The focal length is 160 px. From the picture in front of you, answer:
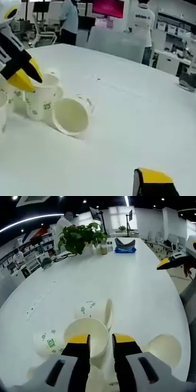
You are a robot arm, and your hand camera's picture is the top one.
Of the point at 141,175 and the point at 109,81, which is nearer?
the point at 141,175

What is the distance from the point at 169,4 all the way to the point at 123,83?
17.263 feet

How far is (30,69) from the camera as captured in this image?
0.925ft

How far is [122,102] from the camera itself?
49.4cm

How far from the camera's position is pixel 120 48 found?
3.998ft

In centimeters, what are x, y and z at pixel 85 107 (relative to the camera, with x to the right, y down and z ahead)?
(-2.2, 1.8, 28.7)

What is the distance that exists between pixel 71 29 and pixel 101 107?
2606mm

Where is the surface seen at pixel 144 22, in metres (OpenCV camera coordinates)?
(0.786, -1.095, 2.211)

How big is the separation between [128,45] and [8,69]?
1.106 metres

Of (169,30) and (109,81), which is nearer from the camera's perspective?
(109,81)

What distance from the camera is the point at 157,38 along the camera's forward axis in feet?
9.632

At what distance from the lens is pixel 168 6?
14.331 feet

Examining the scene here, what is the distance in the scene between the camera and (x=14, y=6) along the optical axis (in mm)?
201

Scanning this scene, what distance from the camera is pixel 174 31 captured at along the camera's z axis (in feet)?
14.999

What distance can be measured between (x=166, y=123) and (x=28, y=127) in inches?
14.57

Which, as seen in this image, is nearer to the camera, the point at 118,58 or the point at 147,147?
the point at 147,147

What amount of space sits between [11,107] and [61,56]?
60.2 centimetres

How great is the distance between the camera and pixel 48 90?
0.289m

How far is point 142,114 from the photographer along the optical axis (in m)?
0.453

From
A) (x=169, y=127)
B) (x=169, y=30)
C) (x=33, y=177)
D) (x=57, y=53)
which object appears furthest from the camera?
(x=169, y=30)

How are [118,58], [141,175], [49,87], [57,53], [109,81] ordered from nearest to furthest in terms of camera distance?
1. [141,175]
2. [49,87]
3. [109,81]
4. [57,53]
5. [118,58]

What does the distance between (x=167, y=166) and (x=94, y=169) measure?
0.157 m

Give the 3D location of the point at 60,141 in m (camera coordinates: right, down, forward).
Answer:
(-0.065, 0.080, 0.282)
